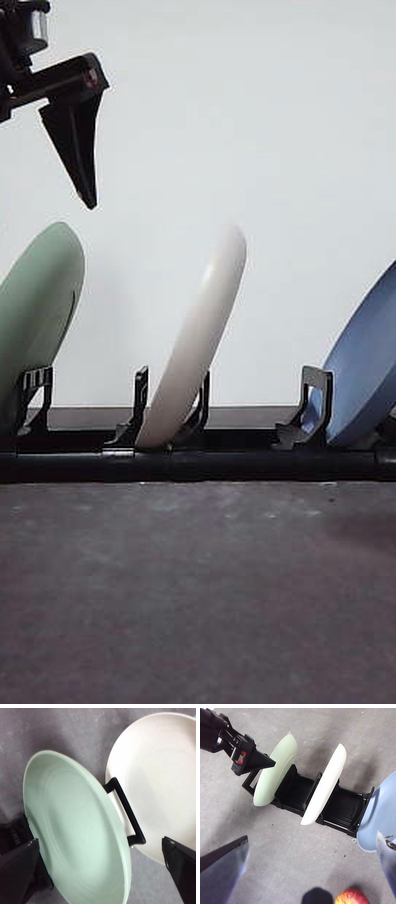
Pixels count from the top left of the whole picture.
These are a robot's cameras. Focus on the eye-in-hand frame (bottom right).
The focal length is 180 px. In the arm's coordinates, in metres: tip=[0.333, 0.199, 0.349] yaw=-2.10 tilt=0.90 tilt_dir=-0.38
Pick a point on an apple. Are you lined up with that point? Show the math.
Apple: at (352, 898)
Going straight down, the gripper lands at: (339, 888)
Gap right in the picture ≈ 0.026 m
Gap up in the picture ≈ -0.023 m
Picture right, in the arm's axes = (cos(yaw), sin(yaw)) = (cos(-2.10), sin(-2.10)) = (-0.505, -0.863)
Picture up, in the arm's axes = (-sin(yaw), cos(yaw)) = (0.863, -0.505)
Move = gap right × picture right + gap up × picture up = 0.026 × (-0.505, -0.863) + (-0.023) × (0.863, -0.505) = (-0.033, -0.011) m
Goal = tip + move = (0.333, 0.199) + (-0.033, -0.011) = (0.300, 0.188) m
Length of the move = √((-0.033)² + (-0.011)²) = 0.035 m
Lined up (within 0.02 m)? 0.035 ≥ 0.02, so no
